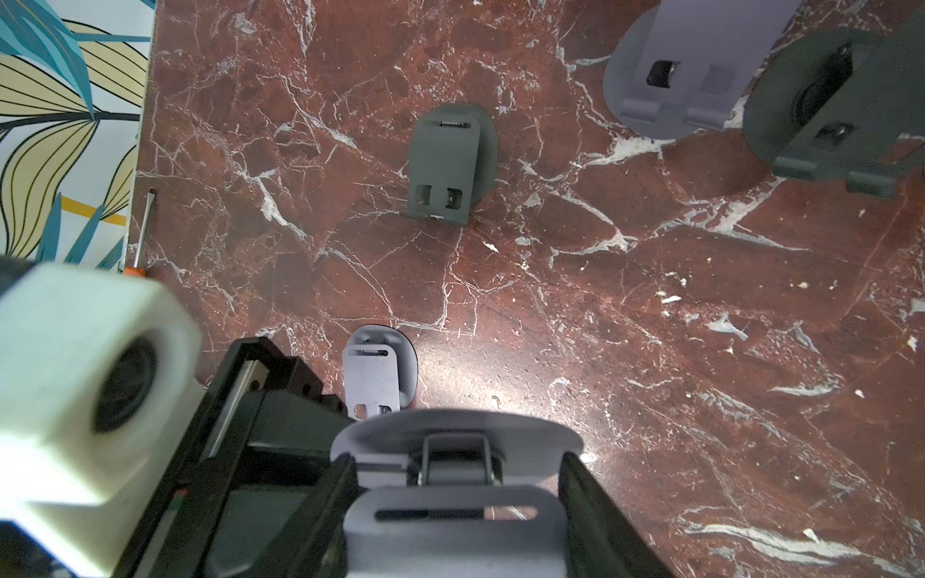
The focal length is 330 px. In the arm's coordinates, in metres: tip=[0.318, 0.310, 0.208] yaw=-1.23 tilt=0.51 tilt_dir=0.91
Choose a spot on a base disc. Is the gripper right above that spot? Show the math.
Base disc: at (455, 430)
Spot straight below the gripper: (456, 470)
Gap right in the picture ≈ 0.000 m
Gap up in the picture ≈ 0.012 m
Picture right, in the arm's axes = (cos(yaw), sin(yaw)) = (cos(-1.23), sin(-1.23)) = (0.334, -0.942)
Picture up, in the arm's axes = (-sin(yaw), cos(yaw)) = (0.942, 0.334)
Move = gap right × picture right + gap up × picture up = 0.000 × (0.334, -0.942) + 0.012 × (0.942, 0.334) = (0.011, 0.004) m
Target = tip + move = (0.318, 0.310) + (0.011, 0.004) = (0.329, 0.314) m
Distance to move = √(0.011² + 0.004²) = 0.012 m
Lined up (within 0.02 m)? 0.012 < 0.02, so yes
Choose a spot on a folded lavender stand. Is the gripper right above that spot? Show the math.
Folded lavender stand: at (378, 379)
Spot straight below the gripper: (456, 470)
Gap right in the picture ≈ -0.132 m
Gap up in the picture ≈ -0.043 m, after correcting for the viewing angle (in raw pixels, the point is above the landing spot)
Picture right, in the arm's axes = (cos(yaw), sin(yaw)) = (cos(-1.23), sin(-1.23)) = (0.334, -0.942)
Picture up, in the arm's axes = (-sin(yaw), cos(yaw)) = (0.942, 0.334)
Move = gap right × picture right + gap up × picture up = -0.132 × (0.334, -0.942) + (-0.043) × (0.942, 0.334) = (-0.085, 0.110) m
Target = tip + move = (0.318, 0.310) + (-0.085, 0.110) = (0.233, 0.420) m
Distance to move = √((-0.085)² + 0.110²) = 0.139 m
Lined up (within 0.02 m)? 0.139 ≥ 0.02, so no
